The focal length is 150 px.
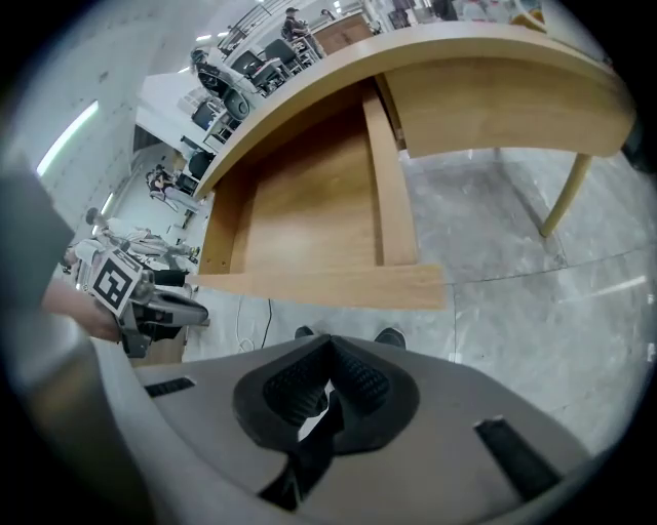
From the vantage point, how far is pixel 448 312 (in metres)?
0.342

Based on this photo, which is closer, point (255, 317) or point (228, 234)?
point (228, 234)

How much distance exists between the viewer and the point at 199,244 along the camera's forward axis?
76.81 inches

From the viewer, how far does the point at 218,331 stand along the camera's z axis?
92.5 cm

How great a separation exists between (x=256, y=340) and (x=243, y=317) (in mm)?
183

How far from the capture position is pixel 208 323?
1028 mm

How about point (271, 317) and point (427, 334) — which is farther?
point (271, 317)

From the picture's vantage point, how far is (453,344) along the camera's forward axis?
0.308 metres

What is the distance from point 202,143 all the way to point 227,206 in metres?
3.594

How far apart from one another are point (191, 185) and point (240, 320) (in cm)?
449.1

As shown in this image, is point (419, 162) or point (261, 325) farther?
point (261, 325)

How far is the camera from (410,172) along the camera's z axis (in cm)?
53.8

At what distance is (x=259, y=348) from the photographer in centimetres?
66.2

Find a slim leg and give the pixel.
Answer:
(566, 195)

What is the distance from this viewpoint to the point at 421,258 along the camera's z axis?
0.422m

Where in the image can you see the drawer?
(307, 204)

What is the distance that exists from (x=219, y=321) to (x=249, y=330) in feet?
1.477

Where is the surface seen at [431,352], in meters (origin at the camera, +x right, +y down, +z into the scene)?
(0.281, 0.262, 0.330)

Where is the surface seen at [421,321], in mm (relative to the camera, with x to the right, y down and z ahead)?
(260, 184, 371)
